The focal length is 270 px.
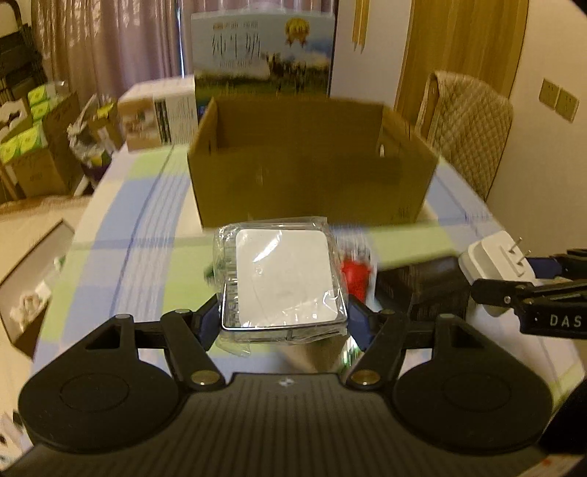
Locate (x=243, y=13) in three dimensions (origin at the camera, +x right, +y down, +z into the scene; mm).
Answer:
(-76, -393, 369)

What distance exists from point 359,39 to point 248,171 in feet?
3.098

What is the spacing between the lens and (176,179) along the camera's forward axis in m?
0.470

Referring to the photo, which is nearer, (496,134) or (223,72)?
(223,72)

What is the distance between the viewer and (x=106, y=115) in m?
0.837

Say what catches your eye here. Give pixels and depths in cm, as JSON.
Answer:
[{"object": "milk carton box", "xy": [264, 55], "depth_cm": 43.5}, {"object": "padded chair", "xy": [470, 125], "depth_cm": 69.6}, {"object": "white square insert", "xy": [283, 279], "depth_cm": 13.8}, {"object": "checked tablecloth", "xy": [147, 239], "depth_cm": 36.9}, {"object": "open cardboard box", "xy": [312, 184], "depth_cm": 33.7}]

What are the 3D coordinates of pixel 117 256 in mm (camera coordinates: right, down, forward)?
(-243, 35, 342)

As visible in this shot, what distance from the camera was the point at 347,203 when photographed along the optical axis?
367 mm

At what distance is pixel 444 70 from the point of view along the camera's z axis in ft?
2.047

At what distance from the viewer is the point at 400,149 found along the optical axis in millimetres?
427

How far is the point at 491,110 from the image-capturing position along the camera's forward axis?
0.664m

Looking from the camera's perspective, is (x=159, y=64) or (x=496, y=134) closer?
(x=496, y=134)

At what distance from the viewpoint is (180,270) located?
33.4 cm

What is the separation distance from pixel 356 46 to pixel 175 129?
87.6 cm

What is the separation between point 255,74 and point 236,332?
1.605 feet

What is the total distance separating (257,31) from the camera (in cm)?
39.8

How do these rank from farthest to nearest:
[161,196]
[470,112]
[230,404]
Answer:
[470,112], [161,196], [230,404]

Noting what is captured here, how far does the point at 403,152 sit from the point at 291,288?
37.9cm
